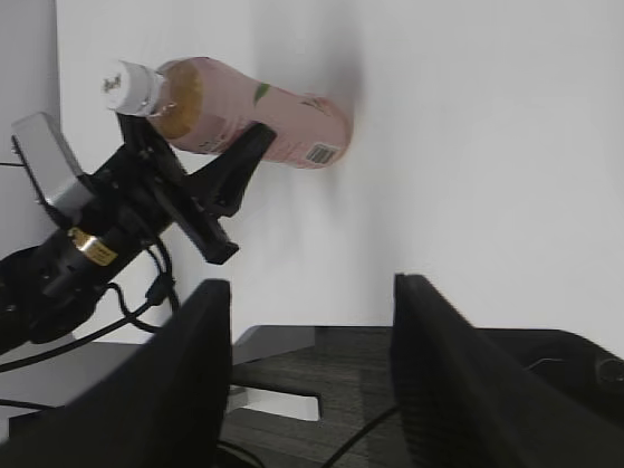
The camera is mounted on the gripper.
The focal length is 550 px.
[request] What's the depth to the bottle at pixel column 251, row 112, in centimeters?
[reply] 37.8 cm
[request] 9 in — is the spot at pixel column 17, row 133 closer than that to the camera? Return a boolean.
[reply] False
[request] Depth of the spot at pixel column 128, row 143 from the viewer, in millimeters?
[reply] 396 mm
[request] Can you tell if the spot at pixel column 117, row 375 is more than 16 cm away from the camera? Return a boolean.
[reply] False
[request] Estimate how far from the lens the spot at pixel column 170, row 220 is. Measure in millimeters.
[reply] 411 mm
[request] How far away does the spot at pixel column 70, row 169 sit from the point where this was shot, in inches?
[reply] 13.5 in
